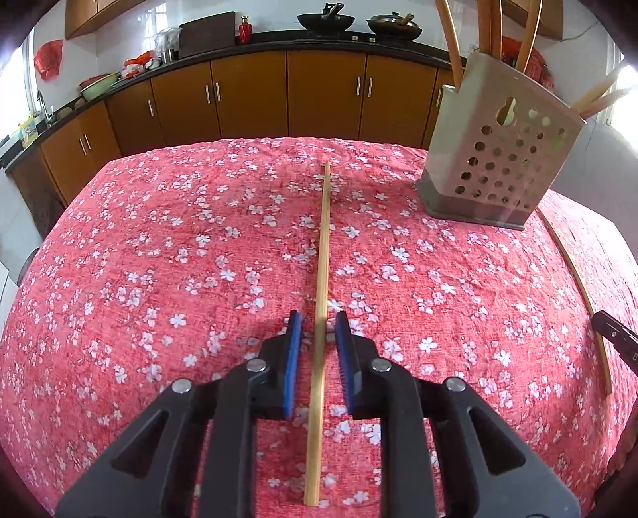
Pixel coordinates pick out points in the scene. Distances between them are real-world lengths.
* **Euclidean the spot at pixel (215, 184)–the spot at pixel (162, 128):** 54 inches
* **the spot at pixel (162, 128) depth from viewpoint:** 42 inches
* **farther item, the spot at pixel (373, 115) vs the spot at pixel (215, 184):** the spot at pixel (373, 115)
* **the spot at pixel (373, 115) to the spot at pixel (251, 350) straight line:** 52 inches
